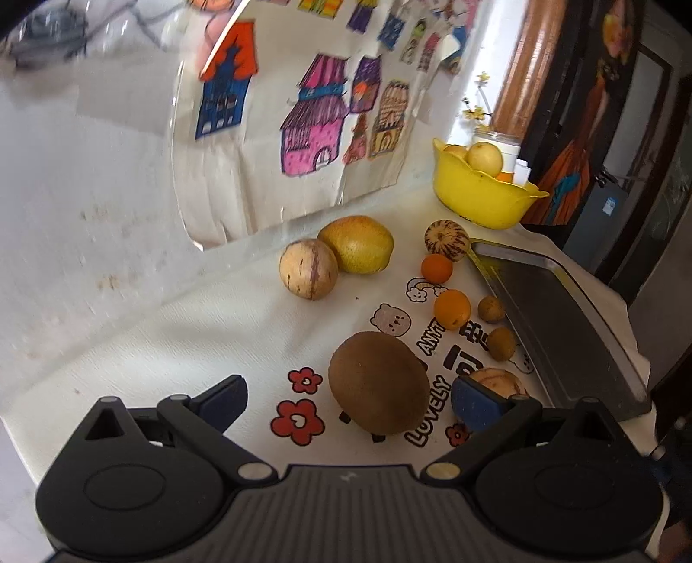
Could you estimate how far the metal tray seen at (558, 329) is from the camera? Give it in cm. around 32.2 cm
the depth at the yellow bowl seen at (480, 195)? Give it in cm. around 44.1 cm
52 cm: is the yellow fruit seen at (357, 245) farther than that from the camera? nope
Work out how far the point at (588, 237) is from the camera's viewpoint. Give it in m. around 1.492 m
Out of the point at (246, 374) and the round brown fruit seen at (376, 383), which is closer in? the round brown fruit seen at (376, 383)
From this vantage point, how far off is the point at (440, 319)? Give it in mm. around 269 mm
